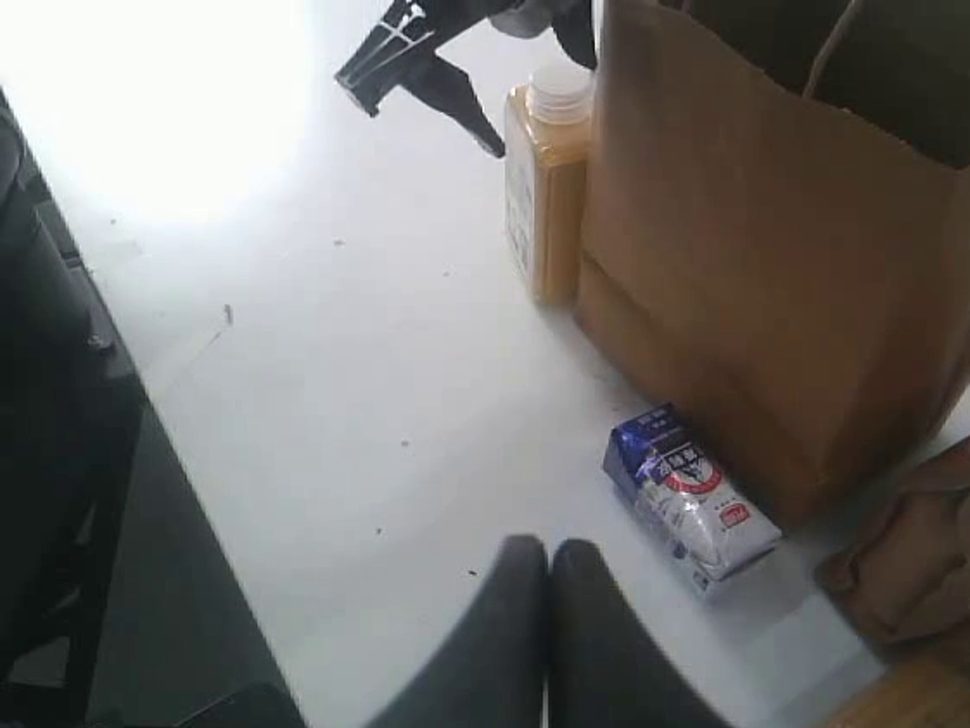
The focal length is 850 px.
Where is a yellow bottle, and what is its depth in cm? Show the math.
Position in the image: (547, 120)
Edges: (541, 301), (550, 64)
Size in the image = √((550 - 541)² + (301 - 64)²) = 237 px
True size ≈ 15.9 cm
Depth = focal length · true size / size in the image = 850 · 15.9 / 237 = 57.0 cm
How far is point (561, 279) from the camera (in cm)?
59.5
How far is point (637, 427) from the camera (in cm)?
49.5
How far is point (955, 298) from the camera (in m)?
0.333
